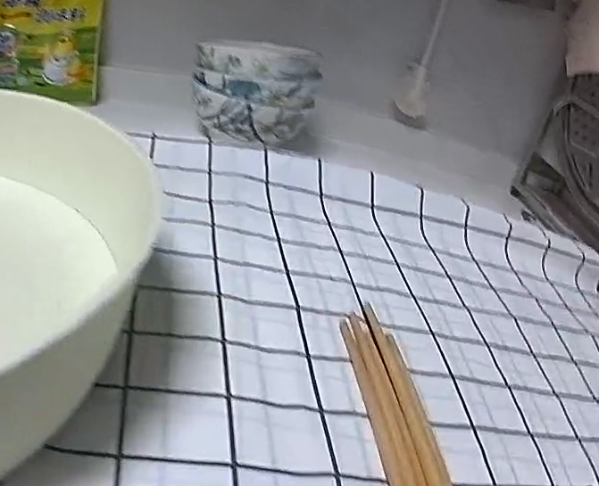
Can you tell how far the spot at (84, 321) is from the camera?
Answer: That's 145 millimeters.
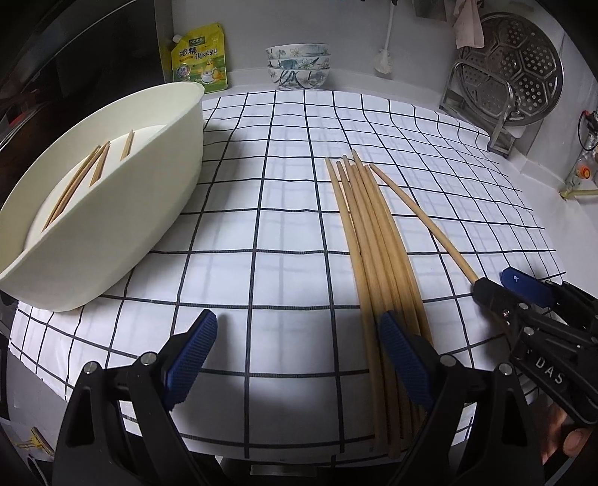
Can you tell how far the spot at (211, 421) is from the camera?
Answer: That's 86 millimeters.
